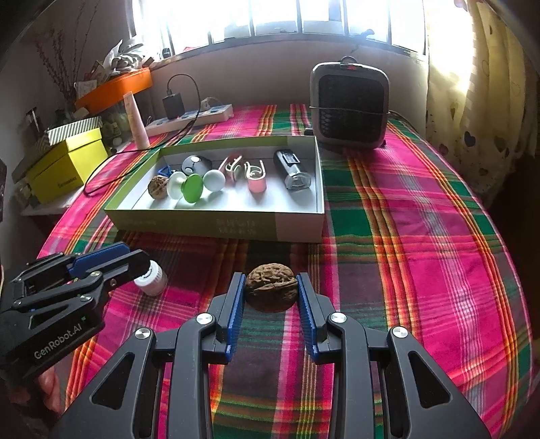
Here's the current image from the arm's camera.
Does the loose walnut at pixel <271, 287> fall short of being as far from the camera as the small heater at pixel <349, 108>?
(A) no
(B) yes
B
Under the rule 'ignore the loose walnut at pixel <271, 287> unless it is the nearer of it and the small heater at pixel <349, 108> to the lens', is the loose walnut at pixel <271, 287> ignored?
(A) no
(B) yes
A
Rotate this image 180 degrees: would the loose walnut at pixel <271, 287> then appear higher than the small heater at pixel <349, 108>?
(A) yes
(B) no
A
